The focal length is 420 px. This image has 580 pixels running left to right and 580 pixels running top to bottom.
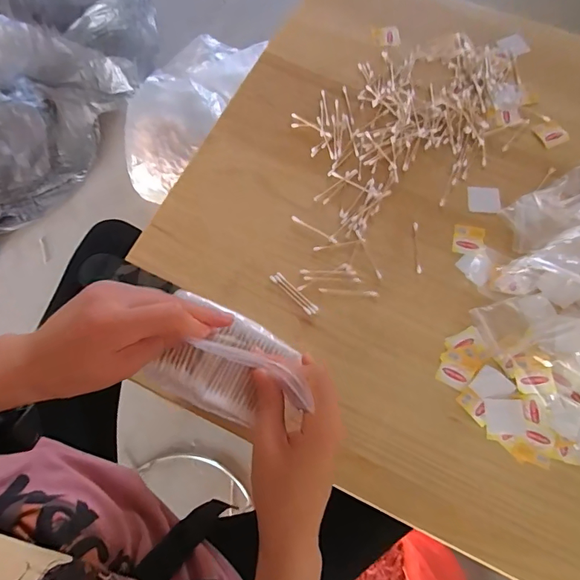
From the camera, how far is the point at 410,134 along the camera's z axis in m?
0.610

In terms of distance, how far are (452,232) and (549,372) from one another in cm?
20.8

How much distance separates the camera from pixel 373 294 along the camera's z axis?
0.535m

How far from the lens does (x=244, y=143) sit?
614 mm

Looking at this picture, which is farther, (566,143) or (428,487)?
(566,143)

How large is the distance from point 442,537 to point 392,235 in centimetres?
36.2

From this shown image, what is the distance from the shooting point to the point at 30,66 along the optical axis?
1.173 meters

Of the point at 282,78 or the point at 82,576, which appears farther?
the point at 282,78

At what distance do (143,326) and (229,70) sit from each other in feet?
3.649

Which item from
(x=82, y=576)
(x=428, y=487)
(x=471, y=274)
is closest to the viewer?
(x=82, y=576)

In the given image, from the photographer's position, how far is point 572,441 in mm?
487

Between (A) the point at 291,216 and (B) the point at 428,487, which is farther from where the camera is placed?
(A) the point at 291,216

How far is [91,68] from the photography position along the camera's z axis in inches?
47.22

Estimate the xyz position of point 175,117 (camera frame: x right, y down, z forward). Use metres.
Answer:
(-0.327, -0.495, 1.216)

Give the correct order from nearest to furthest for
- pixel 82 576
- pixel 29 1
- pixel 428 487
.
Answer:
pixel 82 576
pixel 428 487
pixel 29 1

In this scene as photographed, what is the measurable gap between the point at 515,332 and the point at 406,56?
450 millimetres

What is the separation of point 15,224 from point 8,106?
307 millimetres

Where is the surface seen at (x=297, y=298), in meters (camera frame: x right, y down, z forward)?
(0.010, 0.011, 0.541)

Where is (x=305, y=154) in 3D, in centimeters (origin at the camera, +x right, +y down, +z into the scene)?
(2.3, -19.7, 61.7)

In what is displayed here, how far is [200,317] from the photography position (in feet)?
1.037

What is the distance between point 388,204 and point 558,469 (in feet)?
1.240

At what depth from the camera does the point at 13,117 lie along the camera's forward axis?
1.134 metres

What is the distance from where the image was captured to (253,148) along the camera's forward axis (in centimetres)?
61.2
